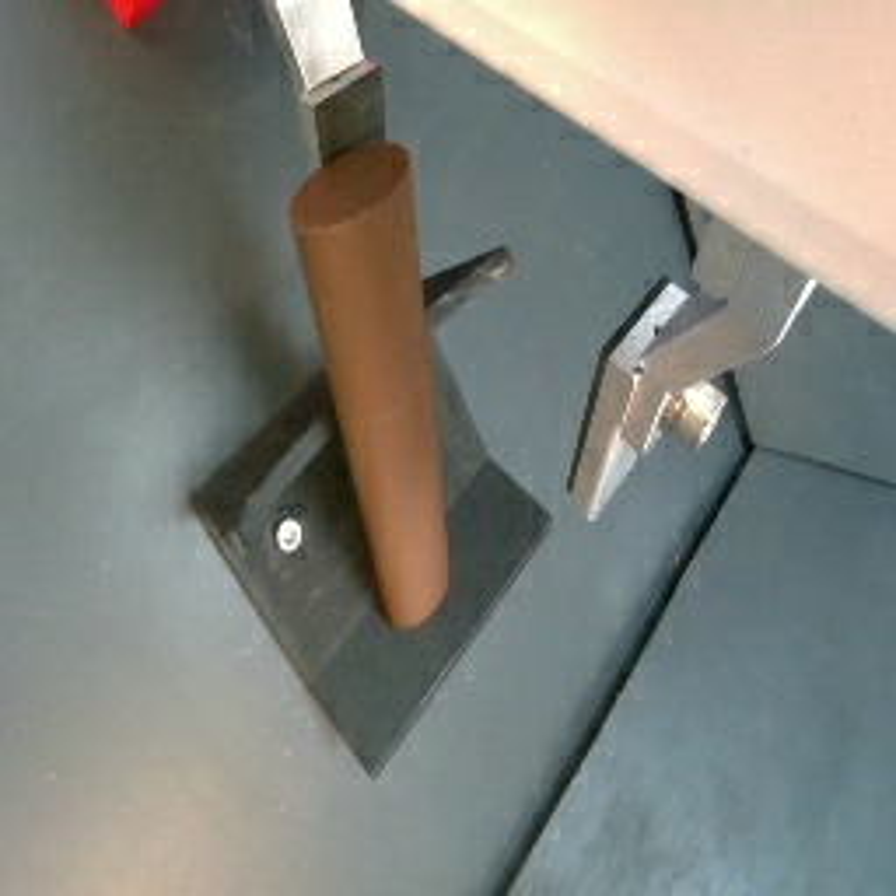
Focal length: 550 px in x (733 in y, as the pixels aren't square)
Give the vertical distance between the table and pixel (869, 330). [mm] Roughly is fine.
Pixel (869, 330) is 74 mm above the table.
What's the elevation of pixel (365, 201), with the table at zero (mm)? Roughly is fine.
Relative to the table, the height of pixel (365, 201) is 110 mm.
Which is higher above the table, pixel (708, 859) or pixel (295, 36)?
Of pixel (708, 859) and pixel (295, 36), pixel (295, 36) is higher.
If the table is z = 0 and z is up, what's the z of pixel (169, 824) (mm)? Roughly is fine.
Relative to the table, the height of pixel (169, 824) is 0 mm.
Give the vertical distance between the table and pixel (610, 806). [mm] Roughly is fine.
Relative to the table, the height of pixel (610, 806) is 26 mm.
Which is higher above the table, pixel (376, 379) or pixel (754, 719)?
Of pixel (376, 379) and pixel (754, 719), pixel (376, 379) is higher.
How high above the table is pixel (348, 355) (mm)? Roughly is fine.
Relative to the table, the height of pixel (348, 355) is 92 mm.
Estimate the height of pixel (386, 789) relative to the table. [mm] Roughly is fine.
Relative to the table, the height of pixel (386, 789) is 0 mm.
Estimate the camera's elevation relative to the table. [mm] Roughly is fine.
The lens's height over the table is 228 mm.
